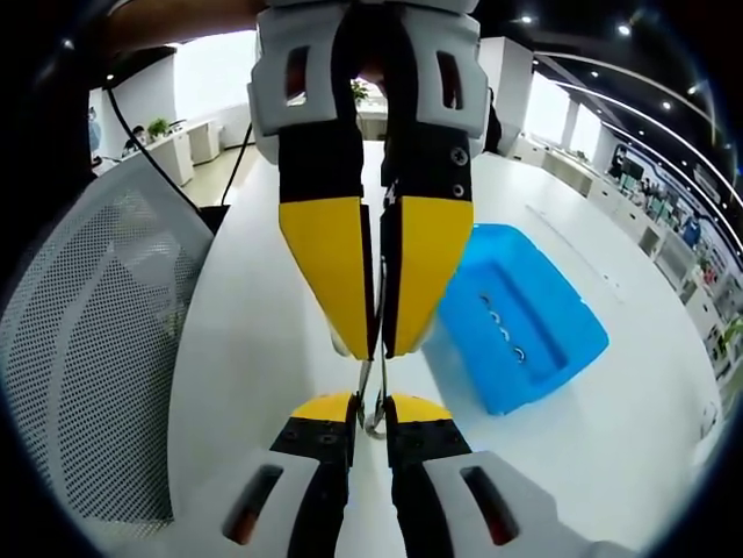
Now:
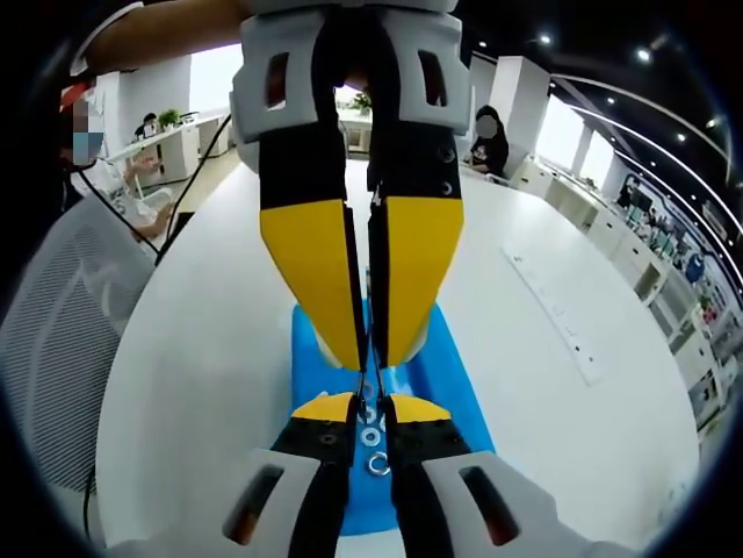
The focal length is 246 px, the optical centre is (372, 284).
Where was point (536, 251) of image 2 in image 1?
[554, 208]
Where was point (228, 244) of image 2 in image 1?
hidden
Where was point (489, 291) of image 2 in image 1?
[532, 234]
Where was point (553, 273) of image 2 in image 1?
[571, 225]
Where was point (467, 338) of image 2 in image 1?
hidden
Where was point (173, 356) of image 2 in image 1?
[275, 304]
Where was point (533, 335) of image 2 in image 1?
[573, 265]
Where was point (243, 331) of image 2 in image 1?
hidden
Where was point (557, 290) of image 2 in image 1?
[578, 236]
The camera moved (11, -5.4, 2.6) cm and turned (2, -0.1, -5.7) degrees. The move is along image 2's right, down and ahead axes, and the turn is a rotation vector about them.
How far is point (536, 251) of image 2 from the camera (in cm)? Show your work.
Same point in image 1: (554, 208)
Lens distortion: too large to triangulate
Estimated depth: about 44.3 cm
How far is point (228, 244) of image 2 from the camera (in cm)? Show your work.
Same point in image 1: hidden, so can't triangulate
Estimated depth: about 31.0 cm
